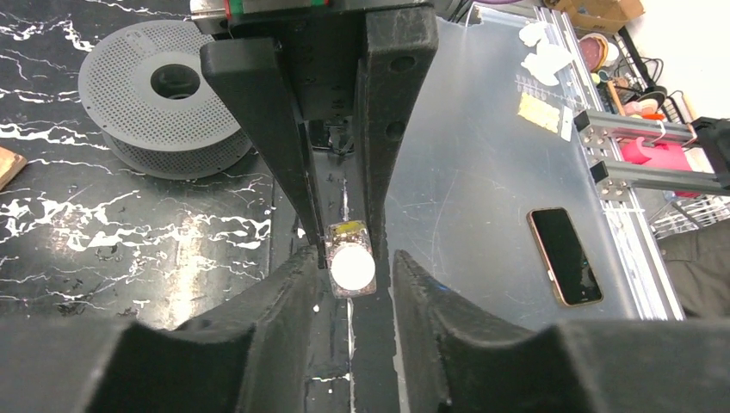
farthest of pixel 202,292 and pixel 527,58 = Pixel 527,58.
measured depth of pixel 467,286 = 0.496 m.
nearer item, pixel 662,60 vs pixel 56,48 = Pixel 56,48.
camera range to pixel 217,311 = 0.083 m.
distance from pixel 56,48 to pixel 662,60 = 2.770 m.
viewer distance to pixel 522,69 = 0.714 m.
